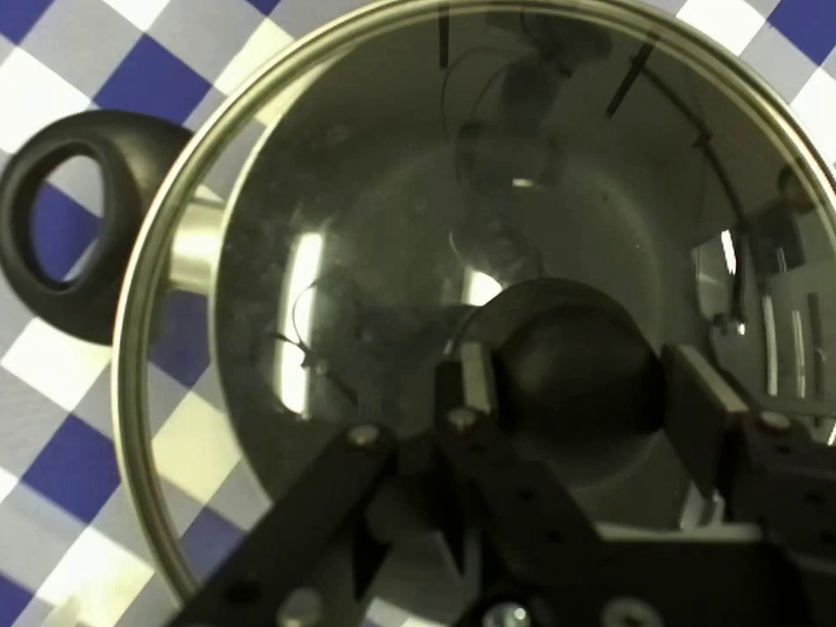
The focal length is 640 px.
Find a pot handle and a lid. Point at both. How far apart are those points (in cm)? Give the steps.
Pot handle: at (132, 142), depth ≈ 22.3 cm
Lid: at (373, 229), depth ≈ 23.7 cm
Offset across the image ≈ 8.7 cm
Depth offset = 23.7 - 22.3 = 1.4 cm
Distance = sqrt(offset across the image^2 + depth offset^2) = sqrt(8.7^2 + 1.4^2) = 8.8 cm
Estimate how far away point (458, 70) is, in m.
0.225
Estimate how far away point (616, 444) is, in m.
0.162
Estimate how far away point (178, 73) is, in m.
0.318
